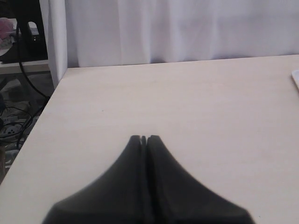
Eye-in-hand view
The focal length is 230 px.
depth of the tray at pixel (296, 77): 22.2 in
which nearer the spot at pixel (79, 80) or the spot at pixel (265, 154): the spot at pixel (265, 154)
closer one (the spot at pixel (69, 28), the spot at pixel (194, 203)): the spot at pixel (194, 203)
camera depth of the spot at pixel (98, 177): 13.3 in
